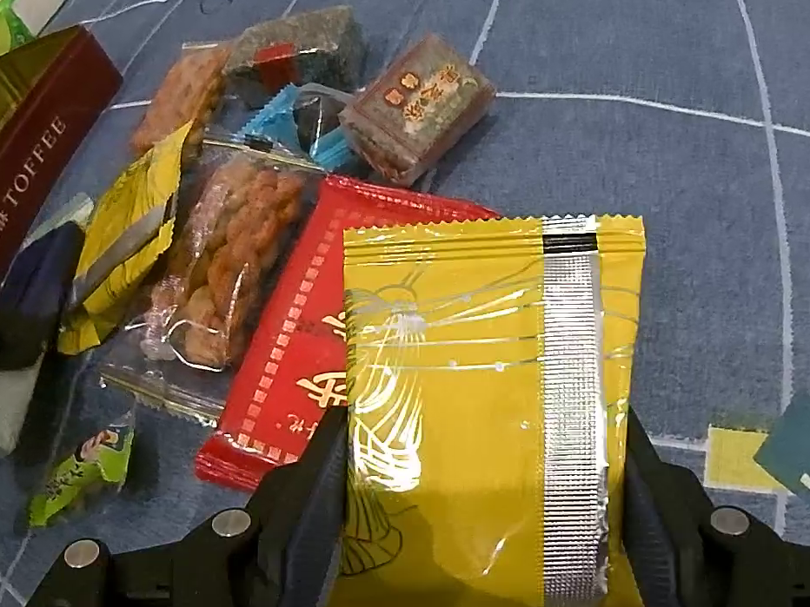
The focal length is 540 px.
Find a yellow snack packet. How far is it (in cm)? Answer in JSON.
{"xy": [488, 335], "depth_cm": 10.8}
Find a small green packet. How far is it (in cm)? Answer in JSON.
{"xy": [97, 469], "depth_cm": 13.5}
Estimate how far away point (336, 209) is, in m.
0.169
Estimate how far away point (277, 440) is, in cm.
13.6
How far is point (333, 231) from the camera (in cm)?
16.5
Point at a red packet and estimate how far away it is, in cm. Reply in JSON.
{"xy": [290, 379], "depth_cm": 14.3}
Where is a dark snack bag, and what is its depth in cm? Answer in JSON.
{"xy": [430, 96], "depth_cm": 17.5}
